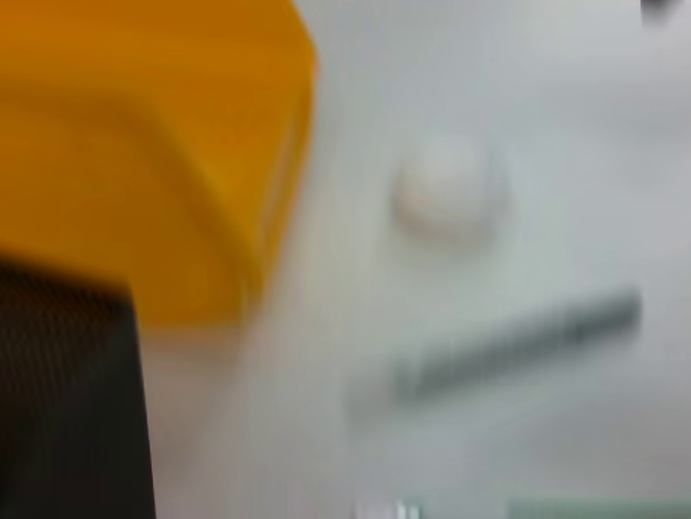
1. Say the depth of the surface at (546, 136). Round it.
50 cm
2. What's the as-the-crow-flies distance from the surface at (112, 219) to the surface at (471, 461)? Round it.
16 cm
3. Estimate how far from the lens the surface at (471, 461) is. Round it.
34 cm
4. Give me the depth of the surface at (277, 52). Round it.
41 cm
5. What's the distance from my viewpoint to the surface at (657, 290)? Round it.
42 cm
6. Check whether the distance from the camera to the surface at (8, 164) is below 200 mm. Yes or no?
no
